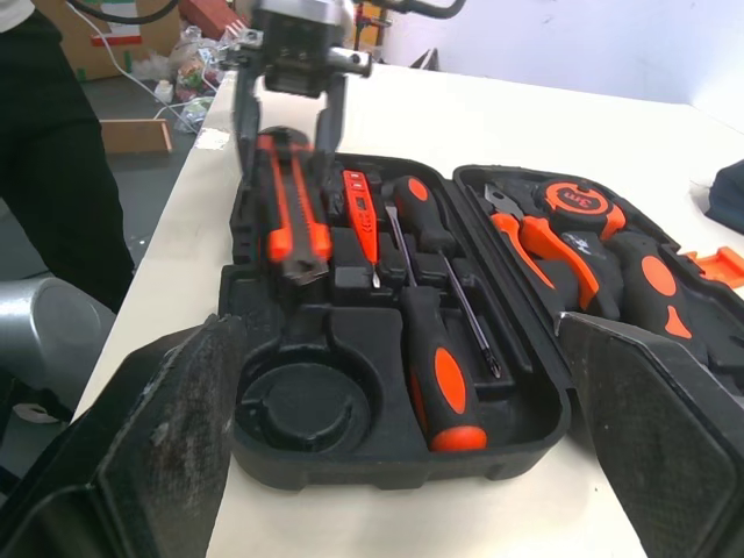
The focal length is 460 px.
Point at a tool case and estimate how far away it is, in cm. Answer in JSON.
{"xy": [327, 406], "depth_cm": 18.6}
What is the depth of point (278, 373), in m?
0.20
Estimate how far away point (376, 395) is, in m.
0.19
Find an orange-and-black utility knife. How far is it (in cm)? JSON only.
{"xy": [298, 238], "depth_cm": 22.5}
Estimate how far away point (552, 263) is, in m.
0.28
